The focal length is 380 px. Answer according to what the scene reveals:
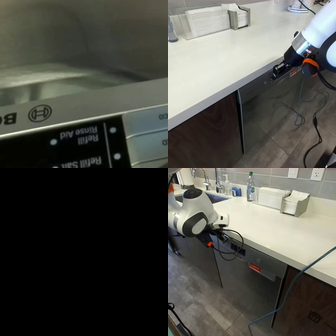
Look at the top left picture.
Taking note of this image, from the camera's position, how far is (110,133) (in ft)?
0.61

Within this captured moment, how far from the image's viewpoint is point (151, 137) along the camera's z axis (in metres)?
0.18

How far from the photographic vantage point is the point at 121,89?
0.20 m

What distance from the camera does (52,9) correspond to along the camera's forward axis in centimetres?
31.2

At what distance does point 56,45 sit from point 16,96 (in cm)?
5.1

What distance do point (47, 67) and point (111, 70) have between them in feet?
0.14

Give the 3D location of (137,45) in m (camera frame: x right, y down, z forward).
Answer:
(0.036, -0.026, 0.255)

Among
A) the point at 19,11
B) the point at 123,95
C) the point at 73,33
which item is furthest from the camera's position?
the point at 19,11

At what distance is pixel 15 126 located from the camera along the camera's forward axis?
0.20 metres

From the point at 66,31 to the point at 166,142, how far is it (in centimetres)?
13.6

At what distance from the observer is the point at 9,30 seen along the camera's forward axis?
0.30 meters

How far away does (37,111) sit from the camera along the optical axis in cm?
20.4

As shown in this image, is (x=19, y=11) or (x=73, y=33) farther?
(x=19, y=11)

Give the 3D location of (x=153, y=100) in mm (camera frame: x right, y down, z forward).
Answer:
(36, 8, 194)

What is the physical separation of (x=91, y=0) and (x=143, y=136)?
163mm

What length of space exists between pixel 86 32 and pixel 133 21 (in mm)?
35

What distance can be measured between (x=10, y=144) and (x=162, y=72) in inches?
3.78

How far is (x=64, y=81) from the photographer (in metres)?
0.24

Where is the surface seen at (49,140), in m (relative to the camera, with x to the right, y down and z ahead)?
(-0.015, 0.027, 0.190)

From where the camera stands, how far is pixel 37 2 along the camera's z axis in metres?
0.32

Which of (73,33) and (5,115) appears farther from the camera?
(73,33)

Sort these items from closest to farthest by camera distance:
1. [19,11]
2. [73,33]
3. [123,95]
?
1. [123,95]
2. [73,33]
3. [19,11]
